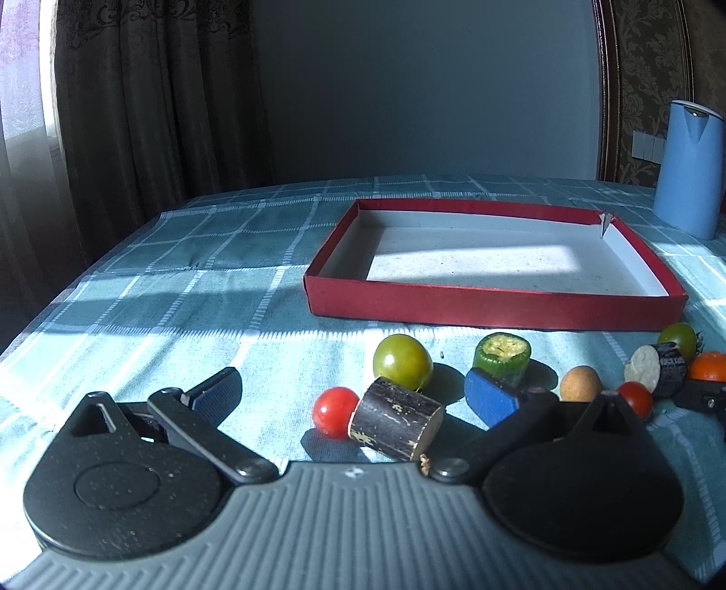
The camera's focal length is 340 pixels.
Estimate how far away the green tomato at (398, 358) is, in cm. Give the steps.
True span ≈ 3.2 cm
Edges: (375, 350), (432, 371)
Span in the image = √((432 − 375)² + (371 − 350)²) = 61 px
Distance = focal length × true span ÷ span in the image = 340 × 3.2 ÷ 61 = 17.8 cm
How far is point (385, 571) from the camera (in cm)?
3.6
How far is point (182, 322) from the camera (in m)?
0.26
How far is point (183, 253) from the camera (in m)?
0.38
